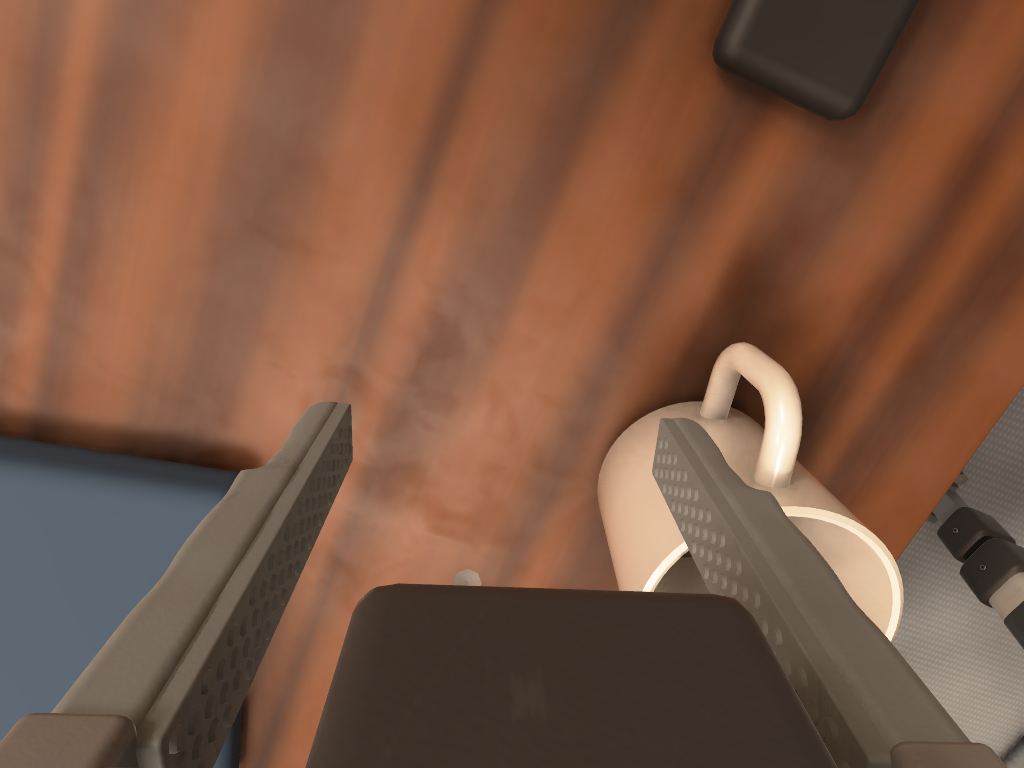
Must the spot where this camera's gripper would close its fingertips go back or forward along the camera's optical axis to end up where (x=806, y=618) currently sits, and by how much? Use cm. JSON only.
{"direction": "back", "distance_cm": 7.3}

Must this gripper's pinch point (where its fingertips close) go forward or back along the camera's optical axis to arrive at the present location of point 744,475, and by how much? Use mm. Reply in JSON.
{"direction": "forward", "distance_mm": 44}

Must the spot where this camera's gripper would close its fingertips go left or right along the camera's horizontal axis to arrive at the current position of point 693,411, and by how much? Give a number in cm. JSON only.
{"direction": "right", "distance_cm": 7.9}

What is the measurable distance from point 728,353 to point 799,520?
0.087 meters

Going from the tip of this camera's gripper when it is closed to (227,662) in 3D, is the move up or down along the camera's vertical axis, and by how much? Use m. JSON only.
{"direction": "down", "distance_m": 0.024}

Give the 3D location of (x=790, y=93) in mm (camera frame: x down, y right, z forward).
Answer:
(-104, 100, 225)

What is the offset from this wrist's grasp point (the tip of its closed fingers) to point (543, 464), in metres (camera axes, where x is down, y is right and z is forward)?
(0.023, 0.016, 0.124)

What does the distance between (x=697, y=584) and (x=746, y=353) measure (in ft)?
0.397

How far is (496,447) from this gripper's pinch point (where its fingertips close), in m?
0.121

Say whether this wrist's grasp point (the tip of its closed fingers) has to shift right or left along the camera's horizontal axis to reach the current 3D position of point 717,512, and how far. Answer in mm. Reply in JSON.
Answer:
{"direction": "right", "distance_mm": 42}

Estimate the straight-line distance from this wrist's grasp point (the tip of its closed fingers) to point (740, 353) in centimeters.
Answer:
10.6

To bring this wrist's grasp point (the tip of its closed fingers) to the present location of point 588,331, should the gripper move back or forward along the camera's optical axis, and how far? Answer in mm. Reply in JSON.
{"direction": "forward", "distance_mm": 101}

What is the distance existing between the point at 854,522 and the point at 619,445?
0.336 feet

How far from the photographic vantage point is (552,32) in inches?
9.01

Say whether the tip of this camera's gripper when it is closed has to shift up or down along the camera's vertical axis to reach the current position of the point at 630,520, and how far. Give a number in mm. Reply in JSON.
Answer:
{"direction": "down", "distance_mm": 36}

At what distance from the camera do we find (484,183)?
0.247 m

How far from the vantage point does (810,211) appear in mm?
254

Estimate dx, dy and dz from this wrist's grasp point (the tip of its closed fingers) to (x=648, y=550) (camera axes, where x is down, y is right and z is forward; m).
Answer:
(0.041, 0.047, 0.041)

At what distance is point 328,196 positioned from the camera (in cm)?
24.7

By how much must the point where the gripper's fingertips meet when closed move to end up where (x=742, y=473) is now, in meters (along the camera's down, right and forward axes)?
(0.016, 0.080, 0.045)
